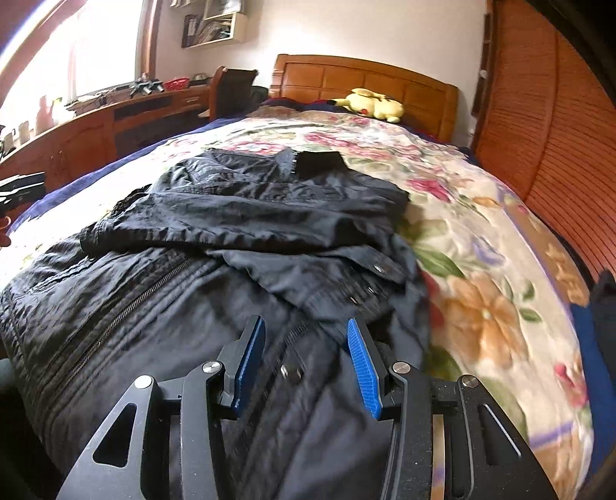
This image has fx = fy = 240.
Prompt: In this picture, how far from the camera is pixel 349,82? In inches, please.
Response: Its depth is about 51 inches.

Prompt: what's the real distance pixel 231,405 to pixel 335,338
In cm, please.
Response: Looks like 13 centimetres.

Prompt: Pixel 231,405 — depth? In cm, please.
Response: It's 6 centimetres away.

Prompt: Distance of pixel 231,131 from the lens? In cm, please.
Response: I'd estimate 87 centimetres.

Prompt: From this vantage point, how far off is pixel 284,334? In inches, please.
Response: 7 inches from the camera.

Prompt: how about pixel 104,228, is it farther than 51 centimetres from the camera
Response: no

